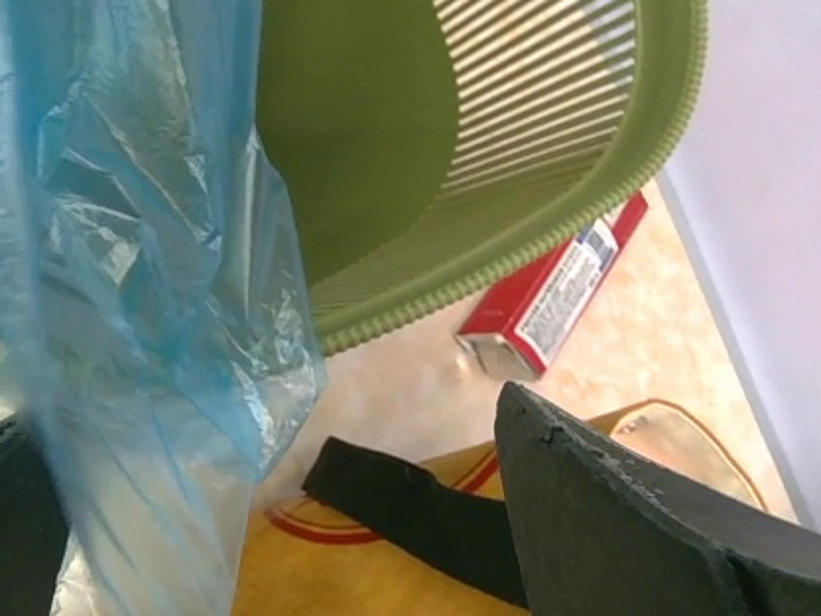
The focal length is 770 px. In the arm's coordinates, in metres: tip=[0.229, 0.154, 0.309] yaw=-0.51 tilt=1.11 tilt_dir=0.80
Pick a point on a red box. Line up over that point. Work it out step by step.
Red box: pixel (518, 327)
Going straight down, the gripper lands at: (41, 423)
Error right in the image ≈ 0.282 m
Error up in the image ≈ 0.064 m
Image right, in the arm's axes = (cos(yaw), sin(yaw)) = (cos(-0.51), sin(-0.51)) = (0.873, -0.488)
Image up, in the arm's axes = (-sin(yaw), cos(yaw)) = (0.488, 0.873)
Move = error right × image right + error up × image up = 0.282 × (0.873, -0.488) + 0.064 × (0.488, 0.873) = (0.277, -0.082) m
Goal = tip + move = (0.229, 0.154) + (0.277, -0.082) = (0.506, 0.072) m
Distance to move = √(0.277² + (-0.082)²) = 0.289 m
Already lined up (within 0.02 m)? 0.289 ≥ 0.02, so no
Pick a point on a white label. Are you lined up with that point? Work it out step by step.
White label: pixel (558, 308)
Going straight down, the gripper lands at: (41, 423)
Error right in the image ≈ 0.316 m
Error up in the image ≈ 0.079 m
Image right, in the arm's axes = (cos(yaw), sin(yaw)) = (cos(-0.51), sin(-0.51)) = (0.873, -0.488)
Image up, in the arm's axes = (-sin(yaw), cos(yaw)) = (0.488, 0.873)
Move = error right × image right + error up × image up = 0.316 × (0.873, -0.488) + 0.079 × (0.488, 0.873) = (0.314, -0.085) m
Goal = tip + move = (0.229, 0.154) + (0.314, -0.085) = (0.543, 0.069) m
Distance to move = √(0.314² + (-0.085)²) = 0.325 m
Lined up (within 0.02 m)? 0.325 ≥ 0.02, so no
